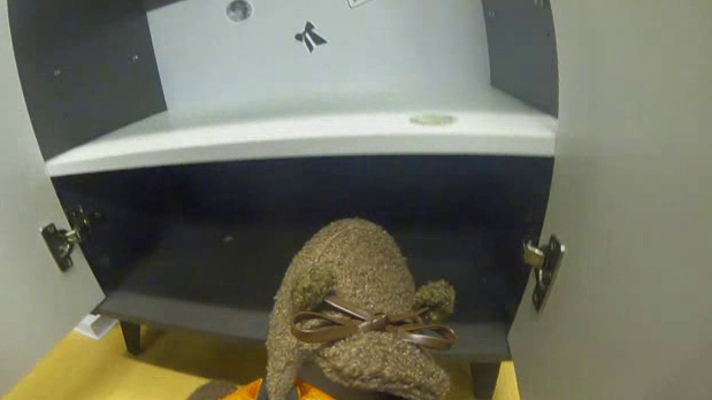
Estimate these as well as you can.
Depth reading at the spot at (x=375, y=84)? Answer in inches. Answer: 19.9 inches.
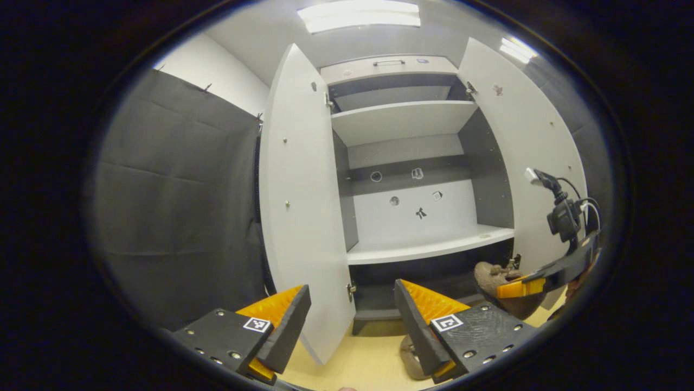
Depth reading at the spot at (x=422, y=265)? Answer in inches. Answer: 22.8 inches.
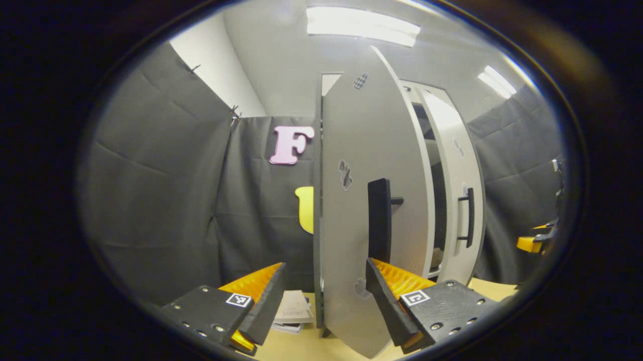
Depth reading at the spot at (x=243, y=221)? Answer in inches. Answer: 33.3 inches.
